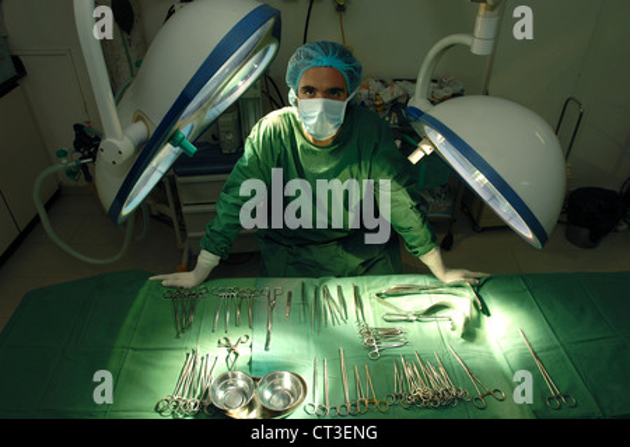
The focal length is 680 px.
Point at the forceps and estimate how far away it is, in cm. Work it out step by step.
Location: (550, 383)
Edges: (518, 329), (571, 407)
Apparent size = sqrt((571 - 518)^2 + (407 - 329)^2) = 94 px
Real size ≈ 25.4 cm
Distance = focal length * real size / apparent size = 680 * 25.4 / 94 = 183.7 cm
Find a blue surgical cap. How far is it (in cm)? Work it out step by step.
Location: (324, 60)
Edges: (289, 60), (360, 65)
Apparent size = sqrt((360 - 289)^2 + (65 - 60)^2) = 71 px
Real size ≈ 21.9 cm
Distance = focal length * real size / apparent size = 680 * 21.9 / 71 = 209.7 cm
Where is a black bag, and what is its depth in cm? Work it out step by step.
Location: (592, 215)
Edges: (569, 240), (613, 191)
Apparent size = sqrt((613 - 569)^2 + (240 - 191)^2) = 66 px
Real size ≈ 31.2 cm
Distance = focal length * real size / apparent size = 680 * 31.2 / 66 = 321.5 cm
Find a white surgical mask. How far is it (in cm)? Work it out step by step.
Location: (322, 117)
Edges: (300, 119), (345, 111)
Apparent size = sqrt((345 - 300)^2 + (119 - 111)^2) = 46 px
Real size ≈ 14.0 cm
Distance = focal length * real size / apparent size = 680 * 14.0 / 46 = 207.0 cm
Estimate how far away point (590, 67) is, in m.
3.132
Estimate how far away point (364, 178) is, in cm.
226.1
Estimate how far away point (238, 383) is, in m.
1.851
